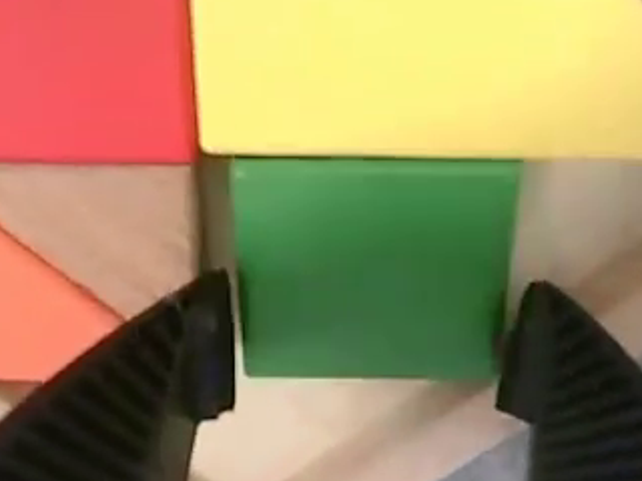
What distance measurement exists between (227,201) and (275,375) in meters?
0.025

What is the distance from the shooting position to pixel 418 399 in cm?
14.2

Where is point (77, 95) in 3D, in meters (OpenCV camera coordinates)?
(-0.029, -0.017, 0.106)

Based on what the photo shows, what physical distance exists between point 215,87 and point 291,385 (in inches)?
2.18

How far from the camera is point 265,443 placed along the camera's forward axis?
0.149m

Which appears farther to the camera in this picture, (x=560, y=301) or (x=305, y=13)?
(x=560, y=301)

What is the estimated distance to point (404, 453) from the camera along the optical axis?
0.464ft

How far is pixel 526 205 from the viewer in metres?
0.124

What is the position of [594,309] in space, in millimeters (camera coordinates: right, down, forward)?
(37, 9, 127)

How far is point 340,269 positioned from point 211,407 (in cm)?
2.4

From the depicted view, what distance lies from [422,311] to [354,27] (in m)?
0.041

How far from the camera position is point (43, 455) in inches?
3.65

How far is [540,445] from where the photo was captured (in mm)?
97

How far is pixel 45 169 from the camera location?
0.372 ft

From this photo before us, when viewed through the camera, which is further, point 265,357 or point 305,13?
point 265,357

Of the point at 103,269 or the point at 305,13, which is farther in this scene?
the point at 103,269

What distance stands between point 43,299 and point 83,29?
1.60 inches

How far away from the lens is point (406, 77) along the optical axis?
4.11 inches

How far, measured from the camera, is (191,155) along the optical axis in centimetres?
11.1

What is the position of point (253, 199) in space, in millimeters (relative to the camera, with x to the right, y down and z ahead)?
(-8, -5, 114)

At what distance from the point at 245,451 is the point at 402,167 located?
0.203 ft
